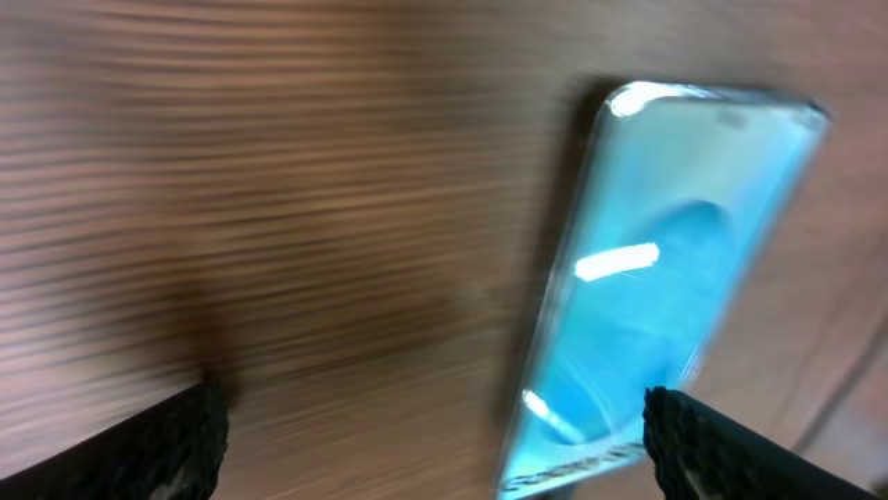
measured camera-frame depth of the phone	10.8 centimetres
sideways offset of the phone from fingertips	Right by 6.2 centimetres
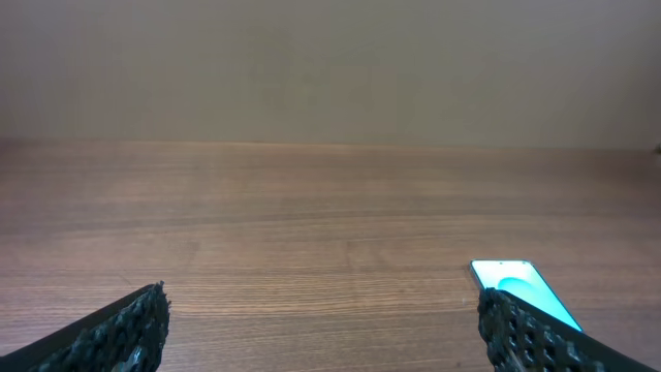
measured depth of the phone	34.5 centimetres
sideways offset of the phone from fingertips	Right by 18.9 centimetres
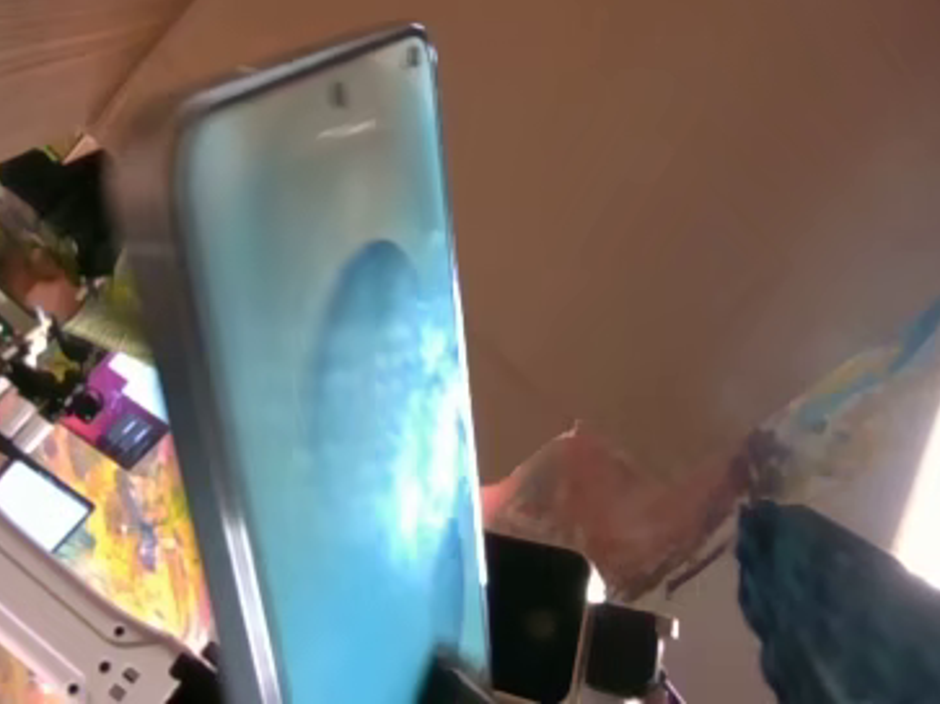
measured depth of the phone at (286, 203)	10.9 centimetres
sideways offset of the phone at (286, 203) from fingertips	Left by 1.1 centimetres
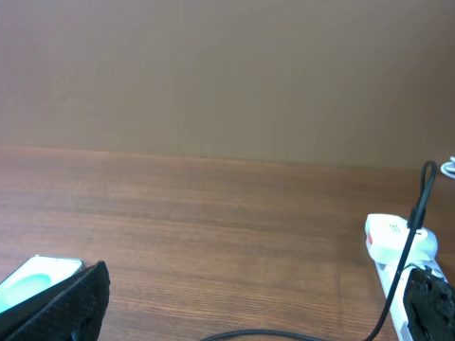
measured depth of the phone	33.6 centimetres
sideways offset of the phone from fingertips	Left by 23.8 centimetres
